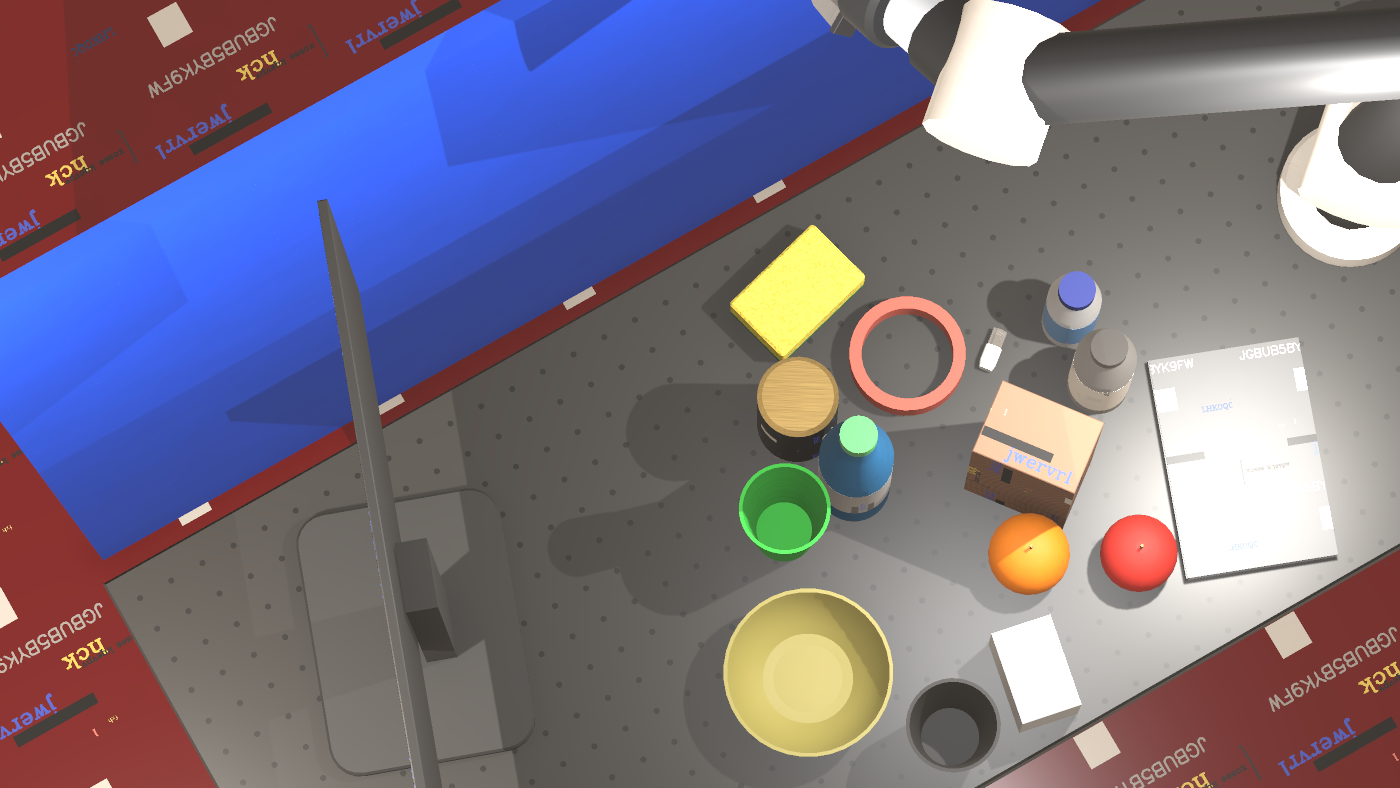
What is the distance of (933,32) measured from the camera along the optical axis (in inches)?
160.26

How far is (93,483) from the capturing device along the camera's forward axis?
4.921 meters

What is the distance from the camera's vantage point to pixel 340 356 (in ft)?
16.355

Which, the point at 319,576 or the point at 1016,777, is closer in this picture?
the point at 319,576

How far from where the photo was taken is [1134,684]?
4.422m

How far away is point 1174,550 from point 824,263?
1.225 ft

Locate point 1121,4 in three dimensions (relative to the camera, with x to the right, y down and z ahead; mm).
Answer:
(417, -385, 5339)

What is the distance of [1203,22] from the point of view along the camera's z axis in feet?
13.112

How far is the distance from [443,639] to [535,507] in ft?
0.606

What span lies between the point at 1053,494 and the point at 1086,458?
5.1 centimetres

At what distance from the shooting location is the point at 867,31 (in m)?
4.125

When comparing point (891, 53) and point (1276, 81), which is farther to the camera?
point (891, 53)

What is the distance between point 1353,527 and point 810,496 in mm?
451

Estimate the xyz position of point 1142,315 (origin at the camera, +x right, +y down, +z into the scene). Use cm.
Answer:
(36.7, -6.5, 448.0)

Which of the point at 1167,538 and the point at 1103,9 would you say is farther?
the point at 1103,9

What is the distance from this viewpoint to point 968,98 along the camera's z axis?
13.195ft

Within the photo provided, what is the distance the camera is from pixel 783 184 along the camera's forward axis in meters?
5.308
